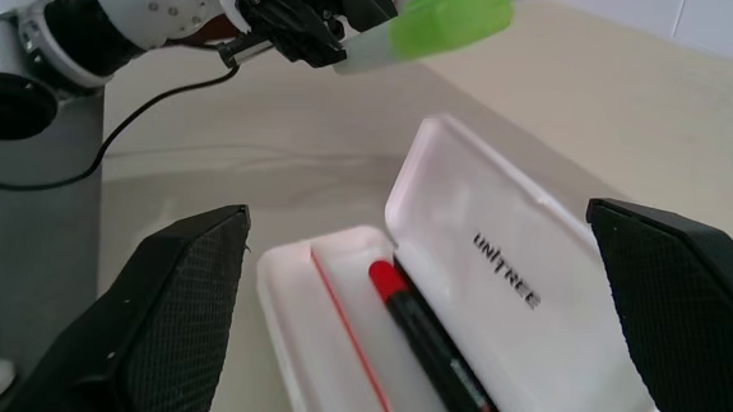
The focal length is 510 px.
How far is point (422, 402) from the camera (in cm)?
24.9
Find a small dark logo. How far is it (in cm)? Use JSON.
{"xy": [505, 269], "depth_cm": 24.8}
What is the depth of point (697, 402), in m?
0.068
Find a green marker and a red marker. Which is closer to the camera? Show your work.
Green marker: at (465, 8), depth ~ 16.9 cm
Red marker: at (465, 399), depth ~ 23.2 cm
Comparison: 16.9 < 23.2
Closer to the camera: green marker
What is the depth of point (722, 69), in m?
0.608
